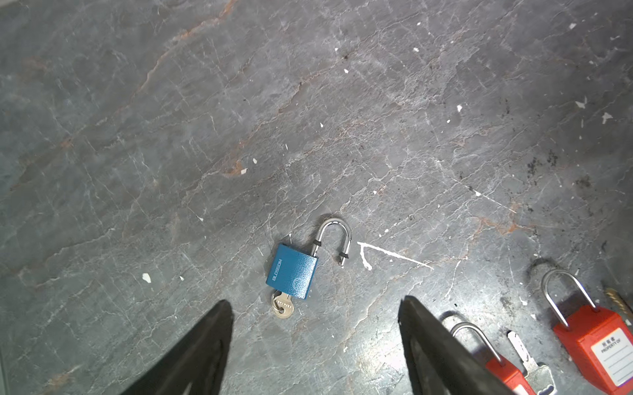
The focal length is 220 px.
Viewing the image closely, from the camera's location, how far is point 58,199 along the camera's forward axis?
221 millimetres

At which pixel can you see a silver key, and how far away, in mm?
(283, 306), 199 mm

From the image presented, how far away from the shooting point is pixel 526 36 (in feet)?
0.716

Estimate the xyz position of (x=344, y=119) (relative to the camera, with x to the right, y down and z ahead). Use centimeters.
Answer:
(2.8, -6.2, 21.7)

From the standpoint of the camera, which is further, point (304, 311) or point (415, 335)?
point (304, 311)

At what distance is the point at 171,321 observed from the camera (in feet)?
0.667

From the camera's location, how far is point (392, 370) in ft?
0.623

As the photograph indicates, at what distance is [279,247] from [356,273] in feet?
0.239

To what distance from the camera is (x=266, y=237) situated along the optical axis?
8.16 inches

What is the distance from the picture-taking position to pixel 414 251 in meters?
0.200

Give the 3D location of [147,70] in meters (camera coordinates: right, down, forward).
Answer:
(-0.177, -0.115, 0.232)

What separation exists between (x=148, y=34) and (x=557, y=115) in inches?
16.42

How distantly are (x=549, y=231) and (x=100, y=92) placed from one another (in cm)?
45.4

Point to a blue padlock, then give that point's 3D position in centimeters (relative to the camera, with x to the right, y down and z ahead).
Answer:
(292, 272), at (-2.0, 6.8, 18.9)

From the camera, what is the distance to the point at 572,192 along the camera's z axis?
20.0cm

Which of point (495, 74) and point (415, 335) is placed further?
point (495, 74)

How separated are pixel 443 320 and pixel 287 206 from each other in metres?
0.166

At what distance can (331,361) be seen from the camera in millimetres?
193
